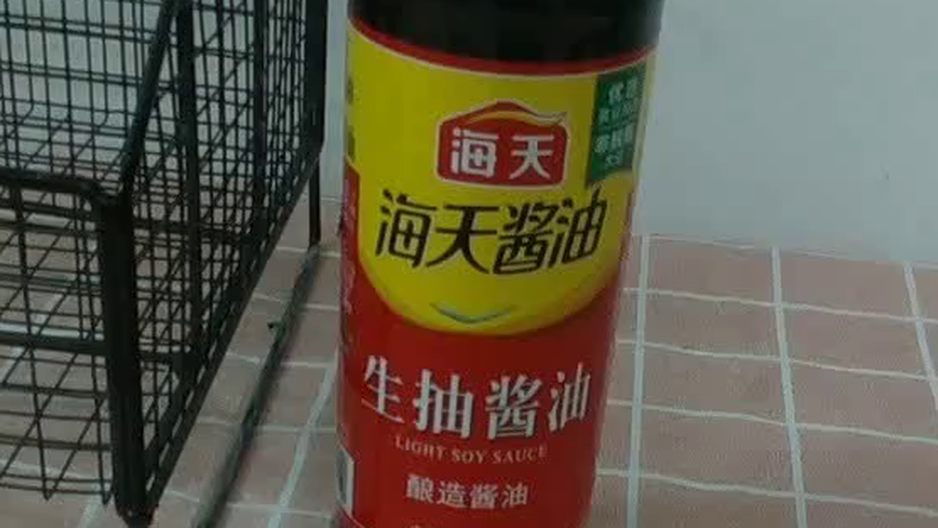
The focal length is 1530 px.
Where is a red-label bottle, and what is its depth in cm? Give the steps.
Pixel: (487, 329)
Edge pixels: (342, 257), (621, 265)
Size in pixels = √((621 − 342)² + (265 − 257)²) = 279 px
Actual size ≈ 6.0 cm
Distance = focal length × actual size / size in pixels = 1530 × 6.0 / 279 = 32.9 cm
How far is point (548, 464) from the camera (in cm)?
35.3
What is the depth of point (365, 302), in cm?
33.5
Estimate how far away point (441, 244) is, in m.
0.309
